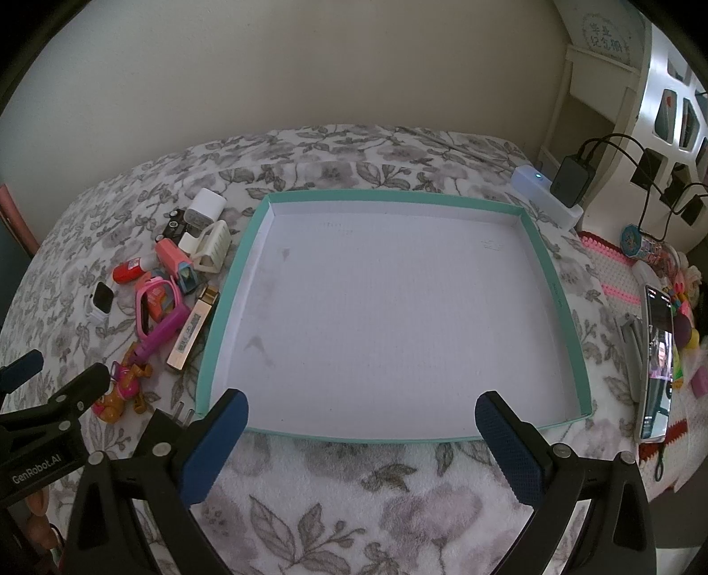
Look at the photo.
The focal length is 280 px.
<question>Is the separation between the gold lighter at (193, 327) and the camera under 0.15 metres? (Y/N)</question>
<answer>N.</answer>
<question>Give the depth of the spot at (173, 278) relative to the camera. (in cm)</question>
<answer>21.6 centimetres.</answer>
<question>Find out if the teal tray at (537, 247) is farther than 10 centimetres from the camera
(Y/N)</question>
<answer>Y.</answer>
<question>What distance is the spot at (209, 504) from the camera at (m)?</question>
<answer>0.132 metres.</answer>
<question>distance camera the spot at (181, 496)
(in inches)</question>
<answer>1.8 inches.</answer>
